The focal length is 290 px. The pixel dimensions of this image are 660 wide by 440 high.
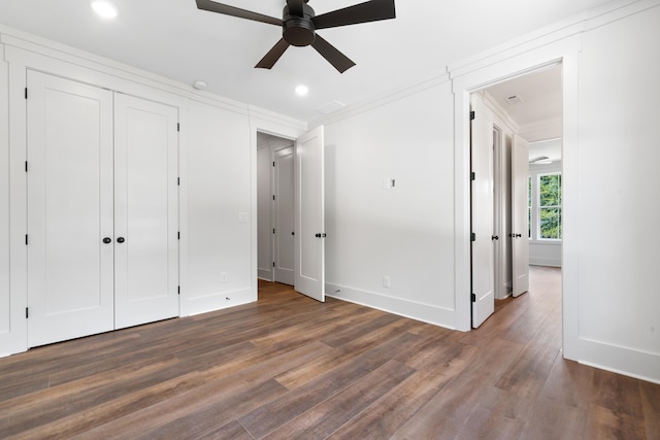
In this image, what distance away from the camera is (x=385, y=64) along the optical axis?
2.91m

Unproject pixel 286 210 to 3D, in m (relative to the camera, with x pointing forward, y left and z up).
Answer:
(5.17, 0.78, 0.17)

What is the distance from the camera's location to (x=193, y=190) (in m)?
3.43

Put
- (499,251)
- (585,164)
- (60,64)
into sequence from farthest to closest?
1. (499,251)
2. (60,64)
3. (585,164)

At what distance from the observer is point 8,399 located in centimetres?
177

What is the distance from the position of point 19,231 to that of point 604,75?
4788 mm

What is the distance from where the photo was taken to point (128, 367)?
2172 mm

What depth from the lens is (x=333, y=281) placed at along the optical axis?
4.19 metres

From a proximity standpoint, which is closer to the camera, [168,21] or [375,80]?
[168,21]

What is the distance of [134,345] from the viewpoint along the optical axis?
2551 mm

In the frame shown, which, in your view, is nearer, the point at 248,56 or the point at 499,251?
the point at 248,56

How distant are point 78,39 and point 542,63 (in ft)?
13.0

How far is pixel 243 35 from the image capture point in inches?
95.5

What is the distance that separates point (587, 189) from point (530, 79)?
5.28 feet

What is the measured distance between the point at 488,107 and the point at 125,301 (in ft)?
15.0

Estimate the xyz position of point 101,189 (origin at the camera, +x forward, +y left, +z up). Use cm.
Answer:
(282, 223, 30)

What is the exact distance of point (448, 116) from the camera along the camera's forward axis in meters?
2.94

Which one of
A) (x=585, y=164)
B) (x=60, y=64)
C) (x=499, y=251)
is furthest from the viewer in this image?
(x=499, y=251)

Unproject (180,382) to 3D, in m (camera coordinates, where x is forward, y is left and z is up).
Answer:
(1.96, 1.01, -1.10)

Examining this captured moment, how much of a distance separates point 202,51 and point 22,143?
171cm

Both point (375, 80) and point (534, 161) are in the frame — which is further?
point (534, 161)

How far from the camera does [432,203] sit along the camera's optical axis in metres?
3.07

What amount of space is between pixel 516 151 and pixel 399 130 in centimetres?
214
